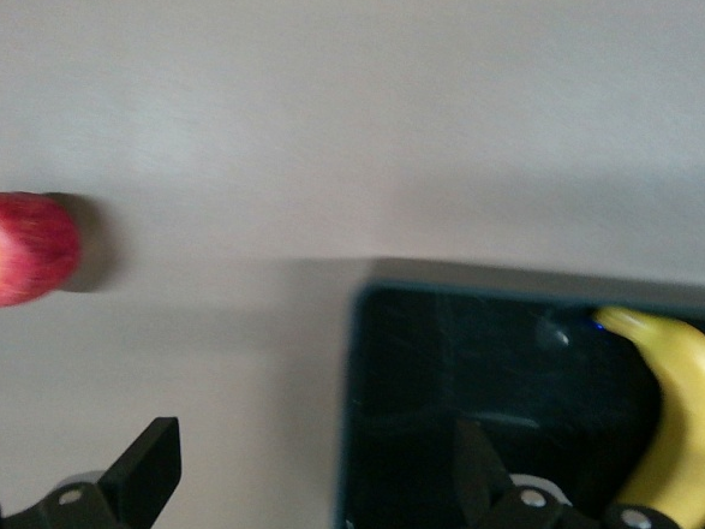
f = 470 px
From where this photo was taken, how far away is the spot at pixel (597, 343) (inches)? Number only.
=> 12.2
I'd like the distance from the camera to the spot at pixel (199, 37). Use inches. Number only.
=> 11.2
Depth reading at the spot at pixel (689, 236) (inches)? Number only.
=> 11.6
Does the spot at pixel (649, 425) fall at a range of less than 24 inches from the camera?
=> Yes.
